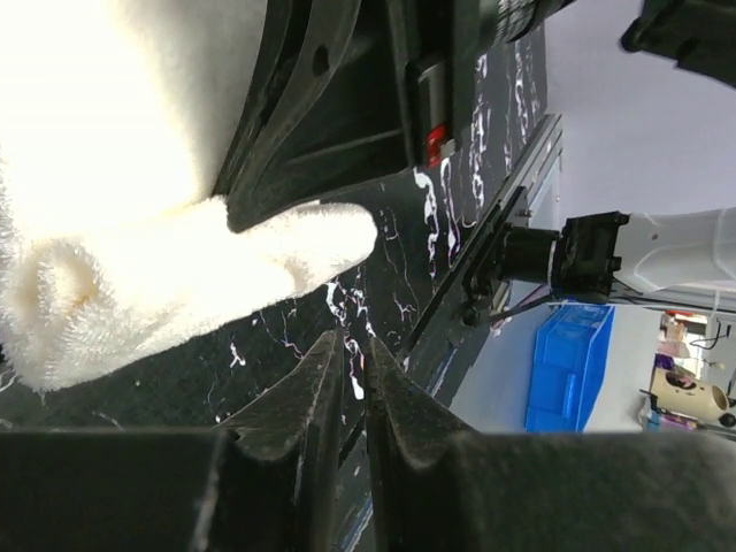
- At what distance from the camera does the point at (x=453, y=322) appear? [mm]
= 495
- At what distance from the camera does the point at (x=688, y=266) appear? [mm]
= 422
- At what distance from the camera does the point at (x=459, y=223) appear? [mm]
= 474
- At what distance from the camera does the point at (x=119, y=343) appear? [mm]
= 159
